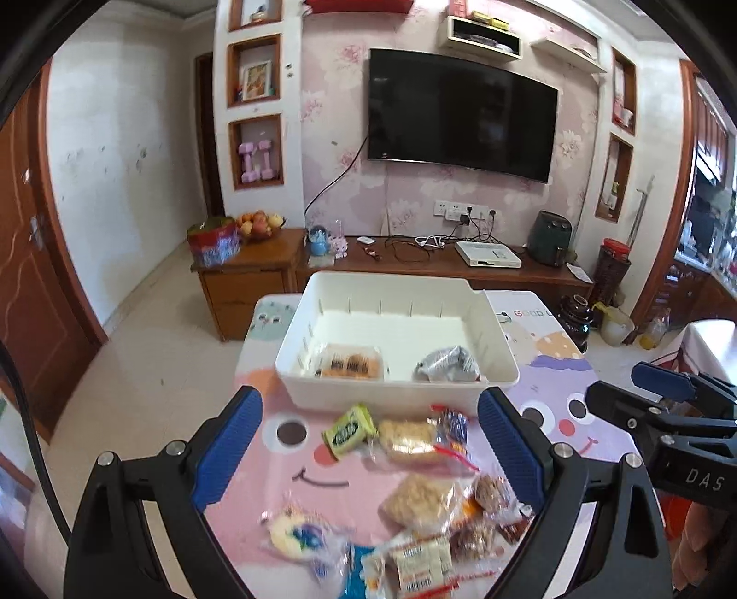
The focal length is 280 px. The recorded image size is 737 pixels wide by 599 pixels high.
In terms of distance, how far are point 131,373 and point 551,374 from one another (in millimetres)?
1844

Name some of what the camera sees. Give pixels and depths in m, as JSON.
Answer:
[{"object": "puffed rice cakes", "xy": [407, 437], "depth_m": 0.319}, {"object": "green packet", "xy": [350, 428], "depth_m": 0.325}]

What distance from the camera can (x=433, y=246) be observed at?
1532 millimetres

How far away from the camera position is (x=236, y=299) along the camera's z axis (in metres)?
1.24

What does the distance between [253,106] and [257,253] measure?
0.76 m

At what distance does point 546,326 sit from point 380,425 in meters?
0.44

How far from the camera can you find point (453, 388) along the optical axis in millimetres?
317

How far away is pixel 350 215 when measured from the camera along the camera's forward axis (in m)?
1.55

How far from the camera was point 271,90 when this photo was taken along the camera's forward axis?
102.3cm

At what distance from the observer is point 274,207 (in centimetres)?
138.6

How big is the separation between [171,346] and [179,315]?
307mm

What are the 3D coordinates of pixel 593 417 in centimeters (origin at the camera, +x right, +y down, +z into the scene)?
(38.6, 17.8, 34.1)

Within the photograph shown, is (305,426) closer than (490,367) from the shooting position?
Yes

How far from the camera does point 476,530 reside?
0.22 metres

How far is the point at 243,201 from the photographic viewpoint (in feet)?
4.42

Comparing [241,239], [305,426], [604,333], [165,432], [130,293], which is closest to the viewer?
[305,426]

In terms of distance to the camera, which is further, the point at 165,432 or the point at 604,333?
the point at 604,333

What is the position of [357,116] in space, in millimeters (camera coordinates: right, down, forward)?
(-45, -1001, 1200)
